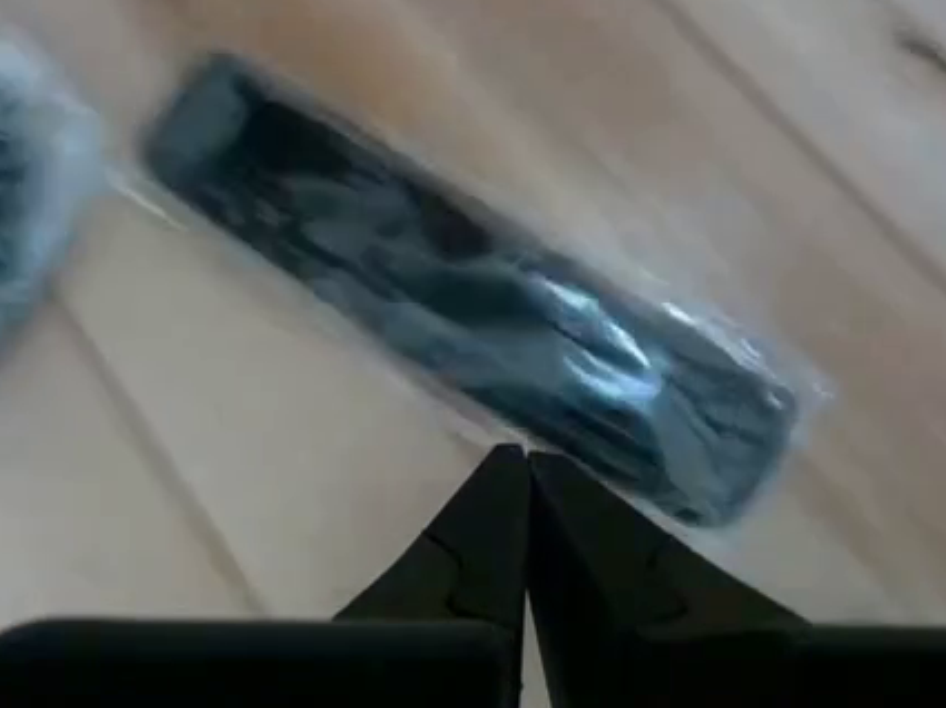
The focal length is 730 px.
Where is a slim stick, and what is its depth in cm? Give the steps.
Pixel: (479, 301)
Endpoints: (158, 116), (776, 466)
Span in pixels = sqrt((776 - 158)^2 + (466 - 116)^2) = 710 px
True span: about 12.9 cm
Distance = focal length * true span / span in pixels = 730 * 12.9 / 710 = 13.3 cm
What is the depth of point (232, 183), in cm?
13.7
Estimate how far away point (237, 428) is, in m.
0.130
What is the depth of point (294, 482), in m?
0.127
